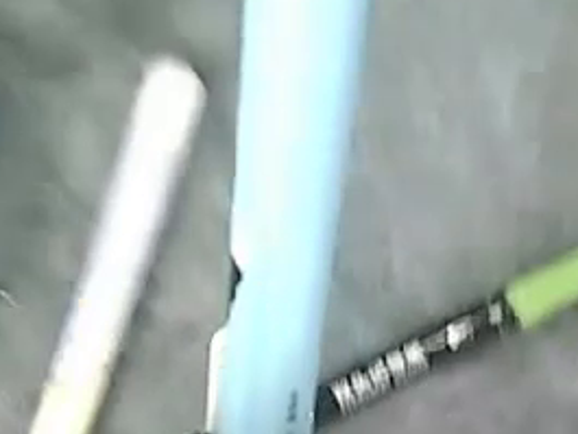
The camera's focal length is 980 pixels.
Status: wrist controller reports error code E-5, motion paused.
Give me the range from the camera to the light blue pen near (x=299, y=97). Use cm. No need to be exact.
Around 11 cm.
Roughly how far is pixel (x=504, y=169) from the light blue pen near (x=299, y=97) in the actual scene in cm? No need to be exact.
Around 13 cm.
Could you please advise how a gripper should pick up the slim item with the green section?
Grip it gently across its narrow sides, taking care not to knock the light blue object beside it.
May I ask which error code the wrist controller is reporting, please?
E-5
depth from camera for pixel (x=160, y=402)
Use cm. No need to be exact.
Around 24 cm.
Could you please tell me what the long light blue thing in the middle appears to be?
Possibly a pen or marker
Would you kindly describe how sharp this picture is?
Quite blurry and low in detail
